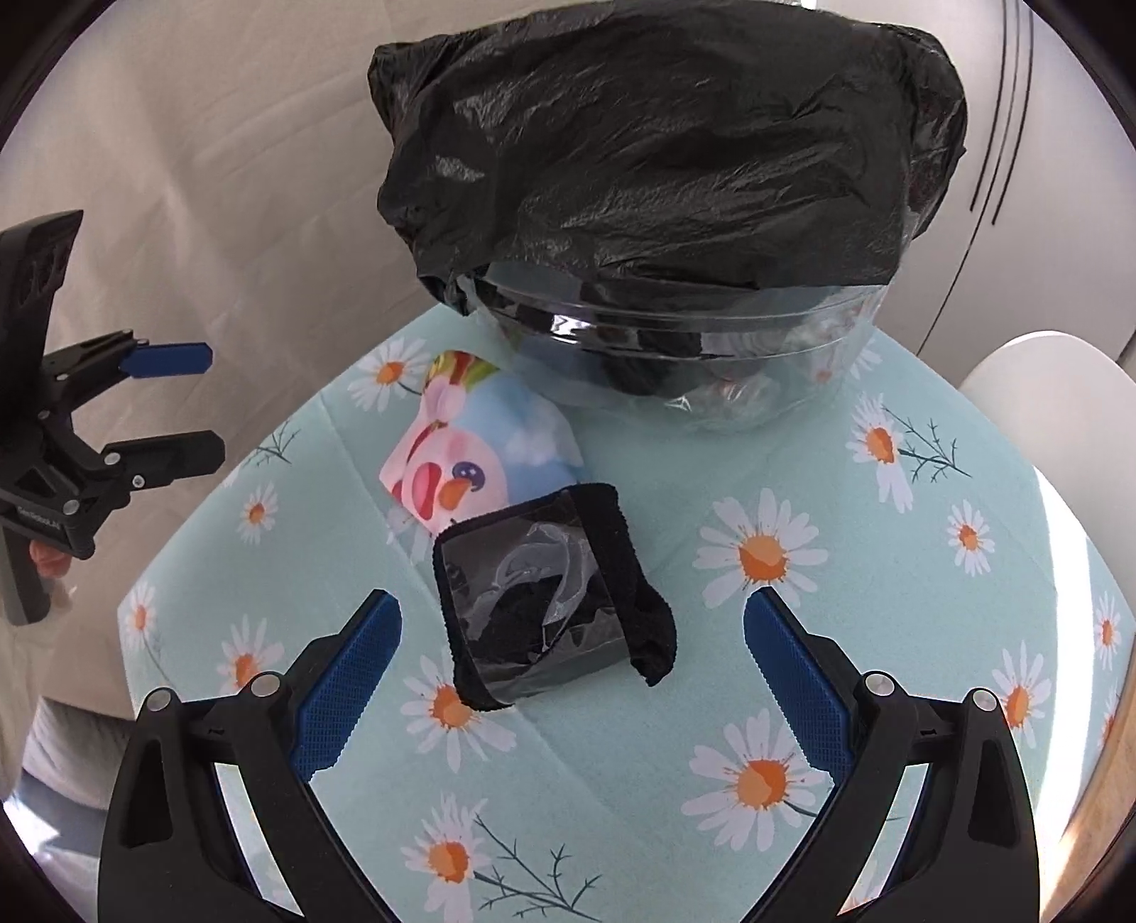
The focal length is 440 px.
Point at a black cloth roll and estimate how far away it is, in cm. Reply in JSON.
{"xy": [547, 597], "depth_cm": 12.9}
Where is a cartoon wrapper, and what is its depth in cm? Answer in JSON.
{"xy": [483, 448], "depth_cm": 18.1}
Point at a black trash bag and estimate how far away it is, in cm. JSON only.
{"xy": [675, 143], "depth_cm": 7.4}
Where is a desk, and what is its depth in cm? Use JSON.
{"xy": [888, 640], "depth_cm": 14.3}
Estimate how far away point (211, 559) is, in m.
0.216
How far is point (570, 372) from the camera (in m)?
0.202
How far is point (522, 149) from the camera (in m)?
0.084
